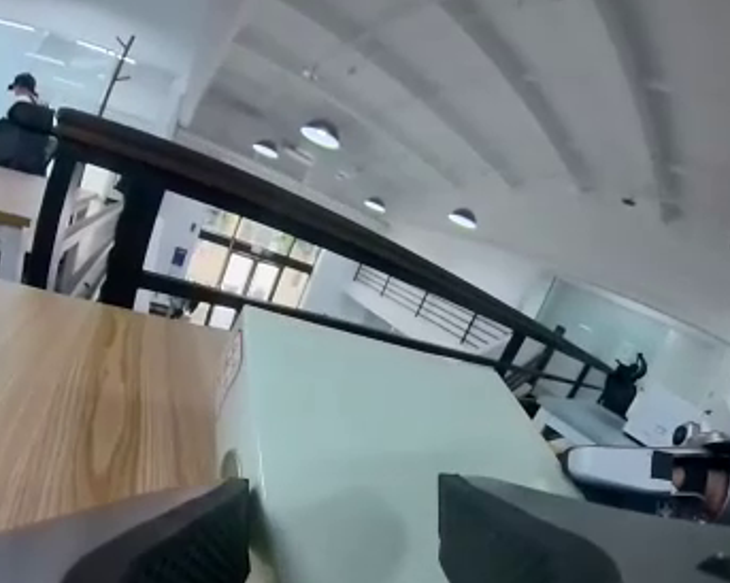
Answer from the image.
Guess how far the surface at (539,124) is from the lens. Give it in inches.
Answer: 155.4 in.
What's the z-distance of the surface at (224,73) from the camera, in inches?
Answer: Around 207.4 in.
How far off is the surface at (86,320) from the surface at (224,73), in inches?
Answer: 270.3 in or so.
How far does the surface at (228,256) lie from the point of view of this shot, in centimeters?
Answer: Roughly 789.5 cm.
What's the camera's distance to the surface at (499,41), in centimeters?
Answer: It's roughly 302.9 cm from the lens.
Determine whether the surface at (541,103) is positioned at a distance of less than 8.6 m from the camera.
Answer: yes
